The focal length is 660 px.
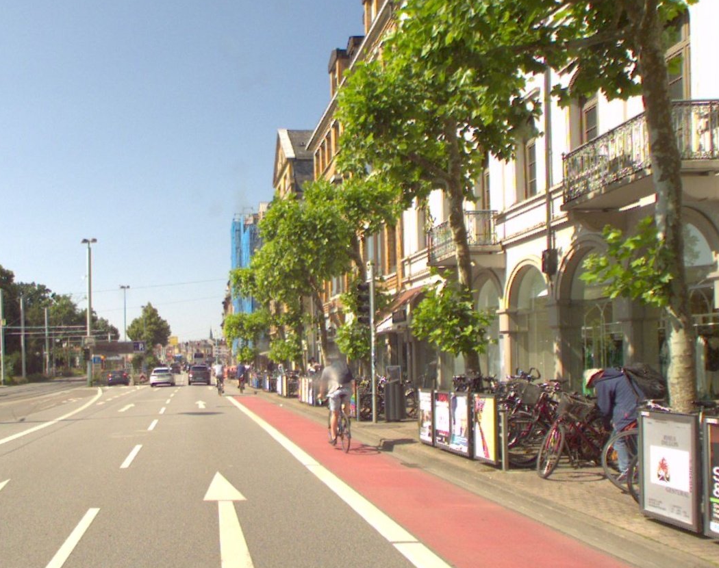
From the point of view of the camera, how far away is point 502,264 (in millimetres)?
19675

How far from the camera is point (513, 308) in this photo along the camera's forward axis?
19467 millimetres

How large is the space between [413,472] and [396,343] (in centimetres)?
2009

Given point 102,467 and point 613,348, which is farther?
point 613,348

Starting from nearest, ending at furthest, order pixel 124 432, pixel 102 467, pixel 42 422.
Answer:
pixel 102 467 → pixel 124 432 → pixel 42 422

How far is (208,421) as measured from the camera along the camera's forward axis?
17.6 metres

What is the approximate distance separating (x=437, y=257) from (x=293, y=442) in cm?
978

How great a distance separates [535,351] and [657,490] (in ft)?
43.7

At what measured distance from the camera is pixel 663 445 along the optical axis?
6426 millimetres

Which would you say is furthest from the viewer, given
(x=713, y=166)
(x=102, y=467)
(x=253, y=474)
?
(x=713, y=166)

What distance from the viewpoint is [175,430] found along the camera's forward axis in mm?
14751

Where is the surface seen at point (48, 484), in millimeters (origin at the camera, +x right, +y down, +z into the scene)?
(-4102, 2608, 7904)

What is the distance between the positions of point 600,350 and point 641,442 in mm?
14009

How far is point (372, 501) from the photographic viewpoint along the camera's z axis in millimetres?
7301

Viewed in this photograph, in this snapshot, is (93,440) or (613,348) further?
(613,348)

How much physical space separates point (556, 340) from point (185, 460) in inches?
402

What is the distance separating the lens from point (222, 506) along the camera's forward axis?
6.78 m

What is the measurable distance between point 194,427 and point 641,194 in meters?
10.3

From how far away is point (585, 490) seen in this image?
311 inches

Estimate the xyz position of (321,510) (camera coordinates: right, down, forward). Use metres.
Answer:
(-0.43, 2.29, 6.72)

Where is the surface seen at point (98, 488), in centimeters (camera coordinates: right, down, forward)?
(-328, 253, 767)

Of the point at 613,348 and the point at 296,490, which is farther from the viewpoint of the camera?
the point at 613,348

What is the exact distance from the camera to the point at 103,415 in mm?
21120
